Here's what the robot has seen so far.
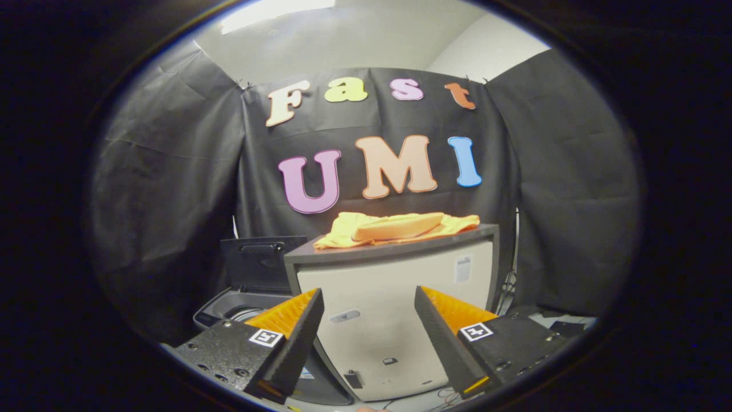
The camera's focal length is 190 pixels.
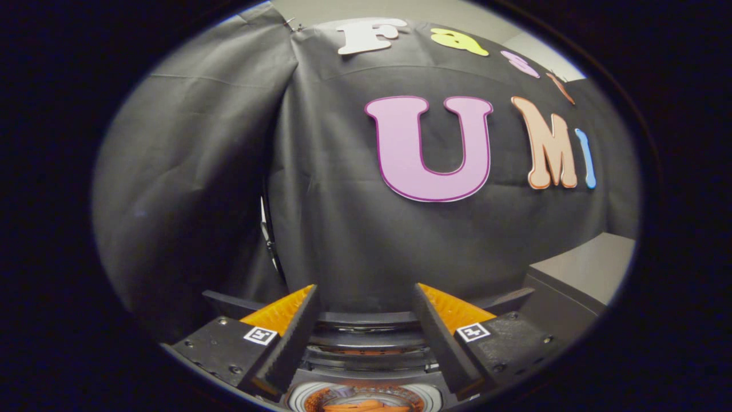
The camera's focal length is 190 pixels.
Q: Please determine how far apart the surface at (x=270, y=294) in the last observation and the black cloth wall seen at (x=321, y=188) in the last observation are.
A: 31.7 centimetres.
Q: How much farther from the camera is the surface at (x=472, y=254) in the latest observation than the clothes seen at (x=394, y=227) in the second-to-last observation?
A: 13.3 centimetres.
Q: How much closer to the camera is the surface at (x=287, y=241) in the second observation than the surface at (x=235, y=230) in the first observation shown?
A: 36.1 centimetres.
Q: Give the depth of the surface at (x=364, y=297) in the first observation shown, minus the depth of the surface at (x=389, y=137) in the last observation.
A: -13.6 centimetres.
